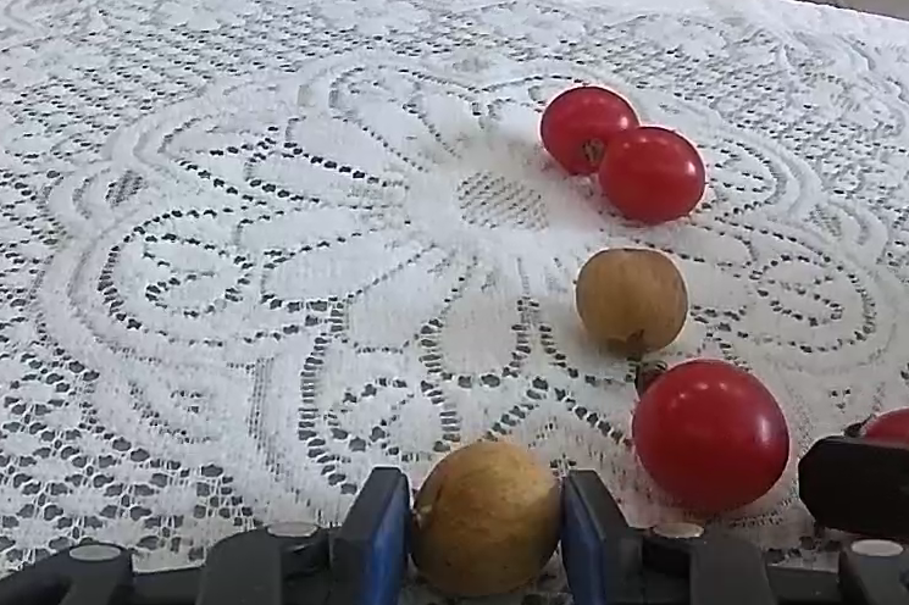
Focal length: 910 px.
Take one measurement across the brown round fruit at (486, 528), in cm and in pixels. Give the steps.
Real size ≈ 2.7 cm
Edge pixels: (486, 437), (486, 597)
Size in the image = 597 - 437 = 160 px
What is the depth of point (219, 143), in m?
0.279
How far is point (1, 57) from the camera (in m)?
0.327
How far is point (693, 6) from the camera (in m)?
0.482
